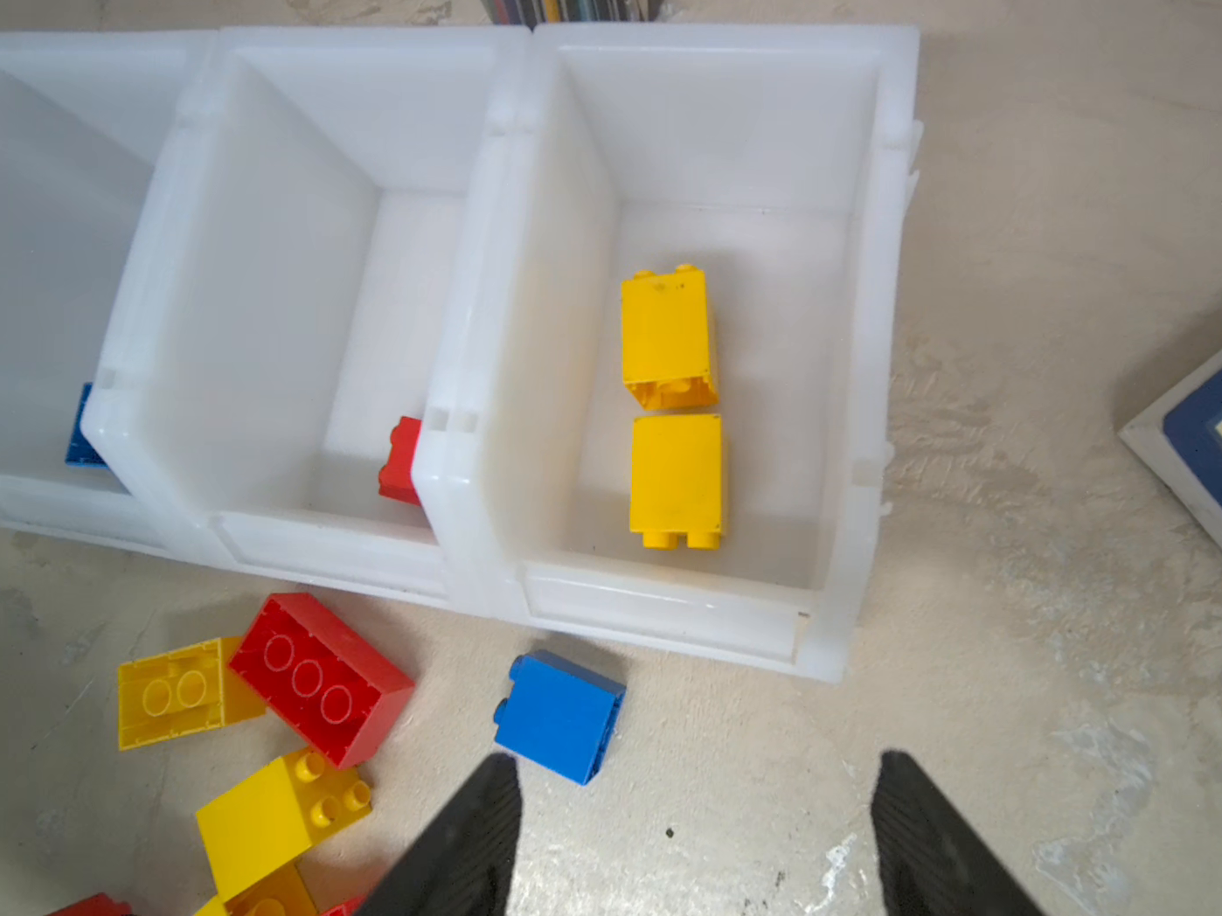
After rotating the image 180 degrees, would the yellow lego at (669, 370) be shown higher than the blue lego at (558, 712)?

no

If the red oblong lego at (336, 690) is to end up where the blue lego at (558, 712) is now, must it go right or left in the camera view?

right

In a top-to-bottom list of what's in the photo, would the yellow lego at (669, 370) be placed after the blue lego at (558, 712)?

no

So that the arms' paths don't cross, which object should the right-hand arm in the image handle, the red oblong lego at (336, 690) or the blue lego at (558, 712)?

the blue lego

